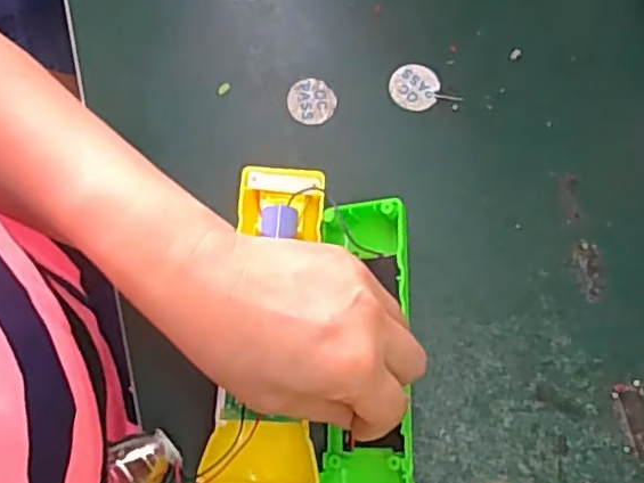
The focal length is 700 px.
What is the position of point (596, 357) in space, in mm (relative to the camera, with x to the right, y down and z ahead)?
(135, 56, 345)

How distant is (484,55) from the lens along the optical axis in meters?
0.388

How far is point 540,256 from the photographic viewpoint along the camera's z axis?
358mm

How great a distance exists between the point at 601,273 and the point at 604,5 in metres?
0.156

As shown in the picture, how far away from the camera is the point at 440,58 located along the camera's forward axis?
0.386m

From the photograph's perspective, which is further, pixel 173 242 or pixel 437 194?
pixel 437 194

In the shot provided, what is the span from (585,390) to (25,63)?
0.306 meters

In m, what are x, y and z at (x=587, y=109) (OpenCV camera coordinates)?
(0.144, -0.072, 0.380)

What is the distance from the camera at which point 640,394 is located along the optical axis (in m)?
0.339

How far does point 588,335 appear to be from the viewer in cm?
34.8

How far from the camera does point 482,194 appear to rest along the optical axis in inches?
14.47

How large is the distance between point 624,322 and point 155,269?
0.765ft

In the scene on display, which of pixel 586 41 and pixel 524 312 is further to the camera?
pixel 586 41

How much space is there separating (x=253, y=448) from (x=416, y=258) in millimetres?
124

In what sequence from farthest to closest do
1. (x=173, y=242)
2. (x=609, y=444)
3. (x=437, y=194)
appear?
(x=437, y=194) > (x=609, y=444) > (x=173, y=242)

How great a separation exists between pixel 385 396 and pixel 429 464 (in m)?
0.082

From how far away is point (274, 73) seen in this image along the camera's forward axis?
386 mm

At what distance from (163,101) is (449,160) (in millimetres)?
159

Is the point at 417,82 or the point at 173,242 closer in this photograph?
the point at 173,242

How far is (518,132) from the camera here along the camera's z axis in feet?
1.238

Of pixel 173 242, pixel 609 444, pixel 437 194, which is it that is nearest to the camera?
pixel 173 242

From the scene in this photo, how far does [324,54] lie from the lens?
1.277 feet

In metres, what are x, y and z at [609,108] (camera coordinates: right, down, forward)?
(0.156, -0.073, 0.380)
